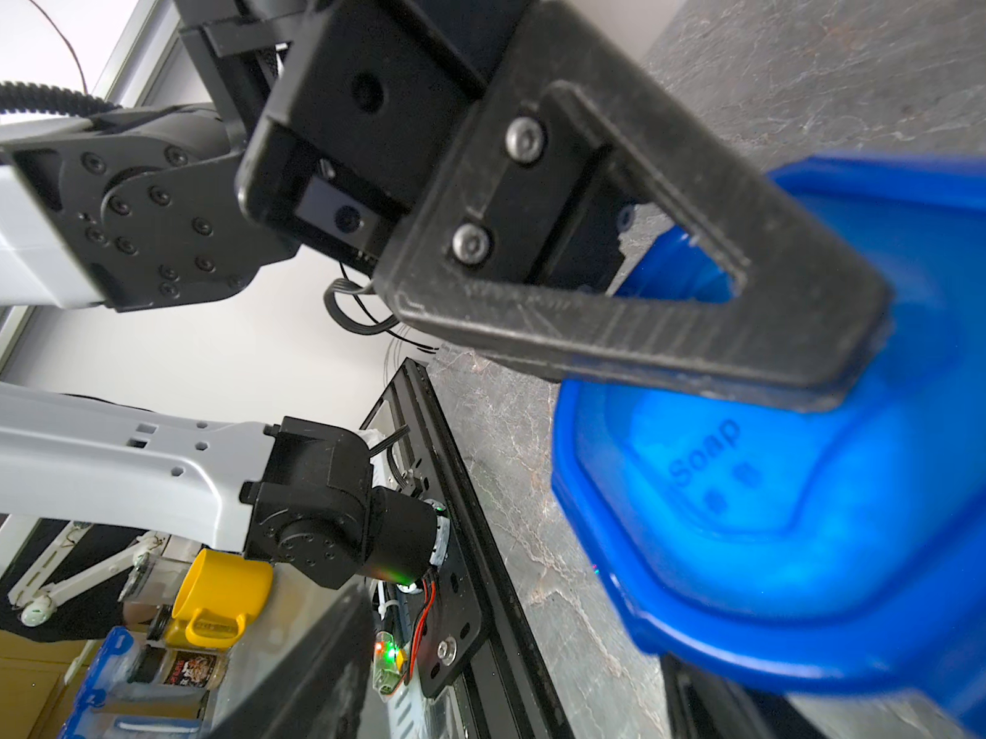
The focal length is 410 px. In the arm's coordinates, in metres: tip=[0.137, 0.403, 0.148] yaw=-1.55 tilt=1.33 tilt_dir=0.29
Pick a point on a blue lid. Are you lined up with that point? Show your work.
Blue lid: pixel (975, 466)
Spot straight below the gripper: (771, 682)
Error right in the picture ≈ 0.081 m
Error up in the picture ≈ -0.004 m
Picture right, in the arm's axes = (cos(yaw), sin(yaw)) = (cos(-1.55), sin(-1.55)) = (0.021, -1.000)
Picture up, in the arm's axes = (-sin(yaw), cos(yaw)) = (1.000, 0.021)
Move = error right · picture right + error up · picture up = 0.081 · (0.021, -1.000) + (-0.004) · (1.000, 0.021) = (-0.002, -0.081) m
Goal = tip + move = (0.137, 0.403) + (-0.002, -0.081) = (0.135, 0.322) m
Distance to move = √((-0.002)² + (-0.081)²) = 0.081 m
Lined up (within 0.02 m)? 0.081 ≥ 0.02, so no
